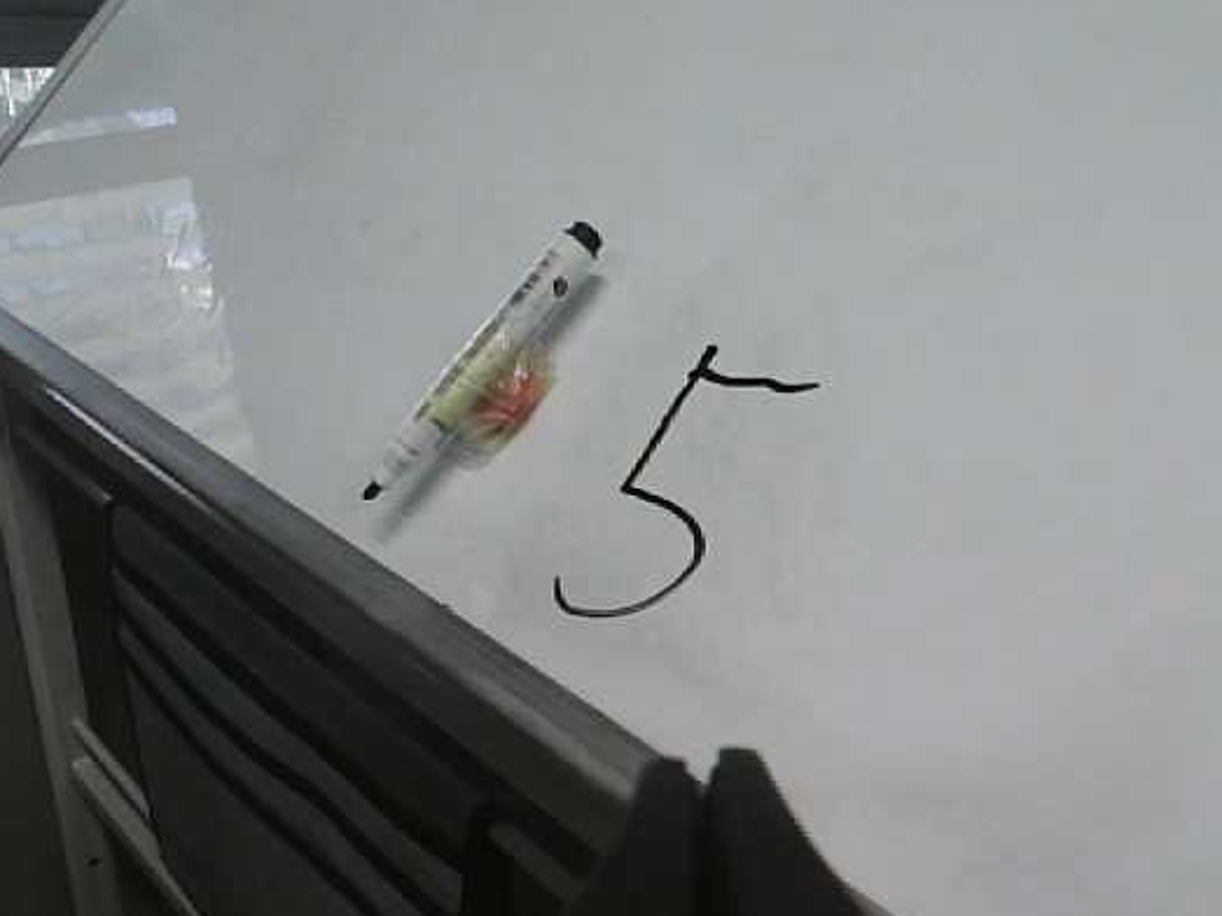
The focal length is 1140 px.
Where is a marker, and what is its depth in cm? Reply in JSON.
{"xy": [564, 269], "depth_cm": 43.1}
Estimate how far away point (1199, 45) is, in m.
0.355
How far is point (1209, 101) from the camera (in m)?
0.346
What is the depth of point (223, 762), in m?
0.685
